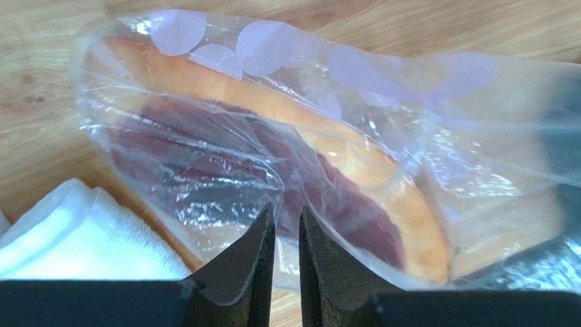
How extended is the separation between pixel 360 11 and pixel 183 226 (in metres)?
0.17

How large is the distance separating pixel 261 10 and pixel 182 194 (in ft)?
0.37

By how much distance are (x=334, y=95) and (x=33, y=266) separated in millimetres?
179

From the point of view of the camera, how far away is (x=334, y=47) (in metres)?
0.23

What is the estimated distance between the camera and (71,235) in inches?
6.73

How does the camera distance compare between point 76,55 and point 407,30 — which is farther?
point 407,30

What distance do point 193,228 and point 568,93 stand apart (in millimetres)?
289

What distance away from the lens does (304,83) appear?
0.741ft

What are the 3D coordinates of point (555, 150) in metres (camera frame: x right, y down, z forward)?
(0.214, -0.010, 0.304)

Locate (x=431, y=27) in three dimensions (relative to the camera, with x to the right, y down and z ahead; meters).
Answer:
(0.089, -0.086, 0.238)

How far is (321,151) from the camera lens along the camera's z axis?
0.774 ft

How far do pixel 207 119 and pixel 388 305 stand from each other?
196mm

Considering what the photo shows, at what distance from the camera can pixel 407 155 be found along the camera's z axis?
0.870ft

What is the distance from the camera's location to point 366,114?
0.25 meters

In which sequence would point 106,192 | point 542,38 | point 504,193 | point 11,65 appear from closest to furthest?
point 11,65, point 106,192, point 542,38, point 504,193

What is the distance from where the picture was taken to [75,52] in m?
0.19

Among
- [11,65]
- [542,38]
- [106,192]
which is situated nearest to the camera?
[11,65]

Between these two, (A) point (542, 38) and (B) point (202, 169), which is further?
(A) point (542, 38)

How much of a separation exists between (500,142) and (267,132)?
0.612 ft

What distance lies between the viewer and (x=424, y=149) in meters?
0.27

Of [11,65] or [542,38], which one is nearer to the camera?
[11,65]

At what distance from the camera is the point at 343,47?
0.749ft

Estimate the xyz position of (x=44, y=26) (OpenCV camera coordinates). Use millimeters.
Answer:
(-120, -67, 184)
